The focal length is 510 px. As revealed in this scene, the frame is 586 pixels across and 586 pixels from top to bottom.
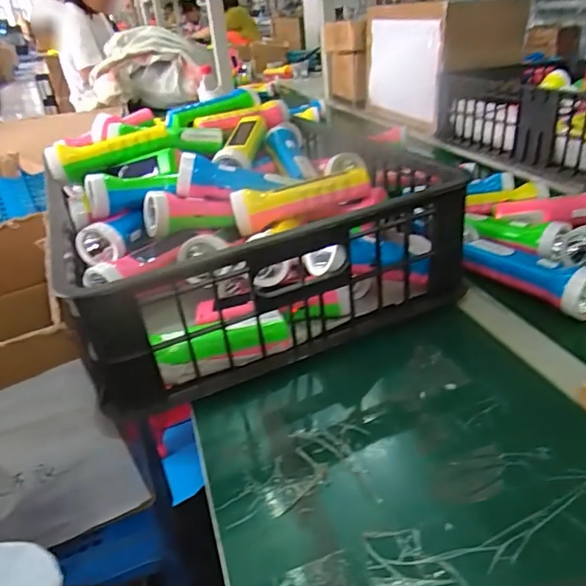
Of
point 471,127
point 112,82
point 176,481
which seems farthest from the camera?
point 112,82

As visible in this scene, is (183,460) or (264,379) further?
(183,460)

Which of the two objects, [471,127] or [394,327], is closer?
[394,327]

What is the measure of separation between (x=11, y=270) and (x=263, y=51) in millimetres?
2141

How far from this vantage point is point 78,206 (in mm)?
694

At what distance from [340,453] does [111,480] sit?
288 millimetres

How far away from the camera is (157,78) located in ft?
5.621

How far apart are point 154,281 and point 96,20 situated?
2177 millimetres

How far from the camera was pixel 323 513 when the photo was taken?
1.159 ft

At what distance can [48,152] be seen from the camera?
0.680m

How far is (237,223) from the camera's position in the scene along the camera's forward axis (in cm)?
59.7

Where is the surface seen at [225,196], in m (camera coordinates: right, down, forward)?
(-0.082, -0.118, 0.624)

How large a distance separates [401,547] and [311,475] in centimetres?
8.4

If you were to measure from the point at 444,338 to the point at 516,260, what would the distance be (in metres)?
0.145

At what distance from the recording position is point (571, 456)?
363mm

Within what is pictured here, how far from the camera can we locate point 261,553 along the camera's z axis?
0.336 metres

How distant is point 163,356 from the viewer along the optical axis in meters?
0.449

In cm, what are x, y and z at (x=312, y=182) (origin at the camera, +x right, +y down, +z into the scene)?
(2.2, -12.7, 58.7)

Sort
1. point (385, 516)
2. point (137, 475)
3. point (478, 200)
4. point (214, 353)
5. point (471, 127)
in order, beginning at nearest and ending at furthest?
point (385, 516) → point (214, 353) → point (137, 475) → point (478, 200) → point (471, 127)

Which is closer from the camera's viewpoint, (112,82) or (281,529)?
(281,529)

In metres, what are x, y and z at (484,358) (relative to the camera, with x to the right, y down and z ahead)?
(0.177, 0.060, 0.469)

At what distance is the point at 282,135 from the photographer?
79.2 cm

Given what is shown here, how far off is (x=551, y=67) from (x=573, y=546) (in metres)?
1.114
